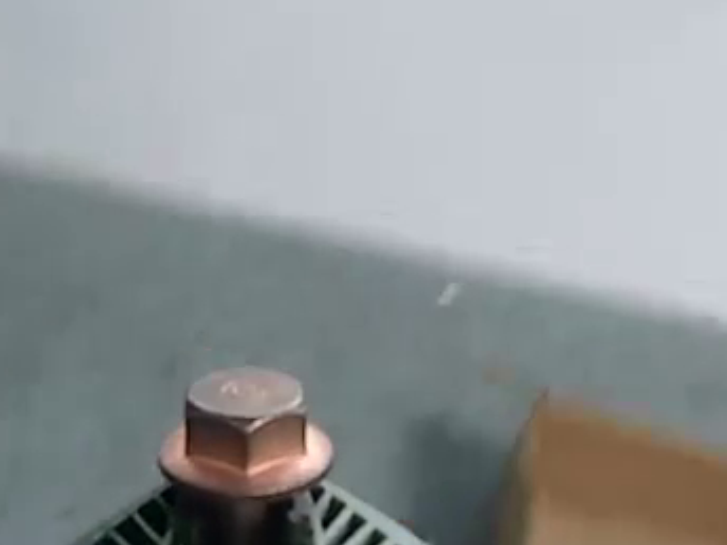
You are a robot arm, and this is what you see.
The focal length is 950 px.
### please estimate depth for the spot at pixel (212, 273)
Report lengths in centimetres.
about 48.7 cm

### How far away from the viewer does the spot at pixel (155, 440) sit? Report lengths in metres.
about 0.381 m

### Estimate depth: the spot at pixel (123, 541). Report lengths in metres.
about 0.110 m

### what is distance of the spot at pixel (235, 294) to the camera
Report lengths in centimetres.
about 47.6 cm

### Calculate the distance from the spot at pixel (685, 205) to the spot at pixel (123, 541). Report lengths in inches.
about 17.5 in

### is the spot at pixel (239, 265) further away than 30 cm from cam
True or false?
true

